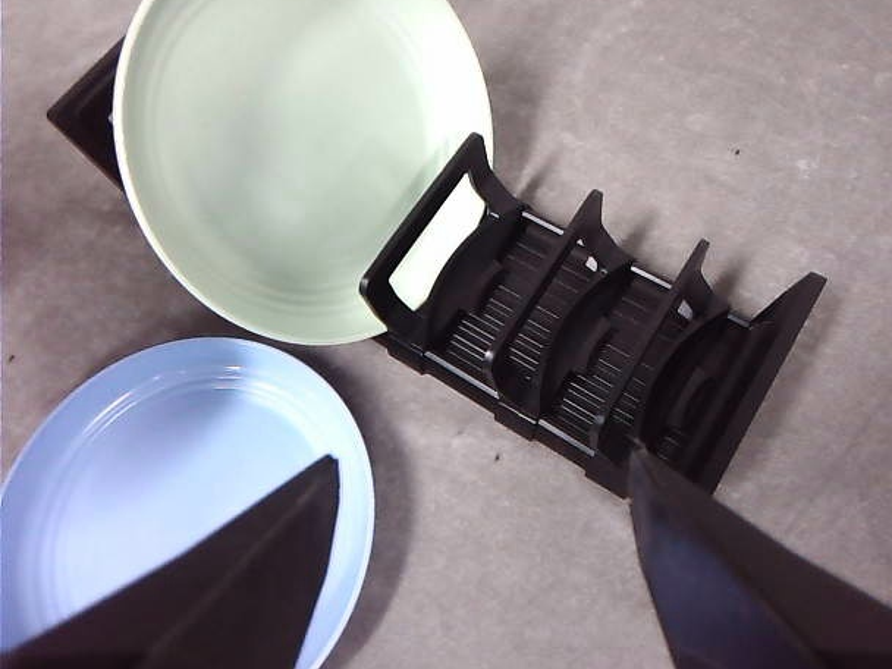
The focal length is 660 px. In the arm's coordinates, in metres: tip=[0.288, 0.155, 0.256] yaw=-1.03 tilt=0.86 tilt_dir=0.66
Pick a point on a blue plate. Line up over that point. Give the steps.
Blue plate: pixel (148, 480)
Where the gripper would land: (545, 592)
Gap right in the picture: about -0.211 m
Gap up in the picture: about 0.057 m
Picture right, in the arm's axes = (cos(yaw), sin(yaw)) = (cos(-1.03), sin(-1.03)) = (0.515, -0.857)
Picture up, in the arm's axes = (-sin(yaw), cos(yaw)) = (0.857, 0.515)
Move = gap right * picture right + gap up * picture up = -0.211 * (0.515, -0.857) + 0.057 * (0.857, 0.515) = (-0.060, 0.210) m
Target = tip + move = (0.288, 0.155) + (-0.060, 0.210) = (0.228, 0.365) m
Length of the move = sqrt((-0.060)^2 + 0.210^2) = 0.218 m
Lined up to begin with (within 0.02 m)? 0.218 >= 0.02, so no
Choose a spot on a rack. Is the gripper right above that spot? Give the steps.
Rack: pixel (587, 348)
Where the gripper would land: (545, 592)
Gap right in the picture: about 0.028 m
Gap up in the picture: about 0.118 m
Picture right, in the arm's axes = (cos(yaw), sin(yaw)) = (cos(-1.03), sin(-1.03)) = (0.515, -0.857)
Picture up, in the arm's axes = (-sin(yaw), cos(yaw)) = (0.857, 0.515)
Move = gap right * picture right + gap up * picture up = 0.028 * (0.515, -0.857) + 0.118 * (0.857, 0.515) = (0.116, 0.037) m
Target = tip + move = (0.288, 0.155) + (0.116, 0.037) = (0.404, 0.192) m
Length of the move = sqrt(0.116^2 + 0.037^2) = 0.122 m
Lined up (within 0.02 m)? 0.122 >= 0.02, so no
